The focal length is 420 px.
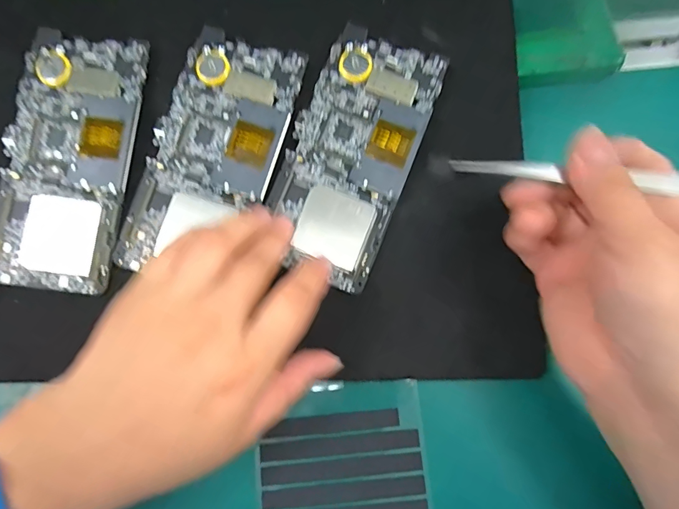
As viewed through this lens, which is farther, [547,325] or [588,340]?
[547,325]

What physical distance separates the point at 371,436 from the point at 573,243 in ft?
0.505

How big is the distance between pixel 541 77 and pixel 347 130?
0.139m

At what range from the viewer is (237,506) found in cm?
23.0

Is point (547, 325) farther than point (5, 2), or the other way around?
point (5, 2)

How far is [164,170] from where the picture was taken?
25.3cm

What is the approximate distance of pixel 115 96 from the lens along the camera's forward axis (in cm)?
25.4

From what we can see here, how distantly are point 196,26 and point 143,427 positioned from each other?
231mm

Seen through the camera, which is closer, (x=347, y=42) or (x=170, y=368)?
(x=170, y=368)

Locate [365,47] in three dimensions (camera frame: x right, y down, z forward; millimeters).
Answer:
(16, -130, 262)

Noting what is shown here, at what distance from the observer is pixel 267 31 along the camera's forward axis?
26.0 cm

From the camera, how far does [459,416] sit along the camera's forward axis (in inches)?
9.53

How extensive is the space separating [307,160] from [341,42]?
0.256 ft

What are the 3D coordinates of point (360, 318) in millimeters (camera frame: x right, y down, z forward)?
(12, 38, 246)

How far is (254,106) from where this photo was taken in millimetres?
254

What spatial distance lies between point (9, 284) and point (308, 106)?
0.205m

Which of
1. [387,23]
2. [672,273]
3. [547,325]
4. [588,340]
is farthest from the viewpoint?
[387,23]

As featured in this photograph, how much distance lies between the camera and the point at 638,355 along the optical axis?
0.169 metres

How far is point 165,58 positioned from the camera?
0.854 feet

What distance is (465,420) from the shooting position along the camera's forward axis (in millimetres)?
241

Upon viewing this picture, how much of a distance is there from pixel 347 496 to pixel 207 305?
141 millimetres

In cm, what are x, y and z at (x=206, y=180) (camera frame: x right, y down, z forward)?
(-8.0, -4.5, 25.3)

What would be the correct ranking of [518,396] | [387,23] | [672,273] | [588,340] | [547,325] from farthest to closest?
[387,23] > [518,396] > [547,325] > [588,340] > [672,273]
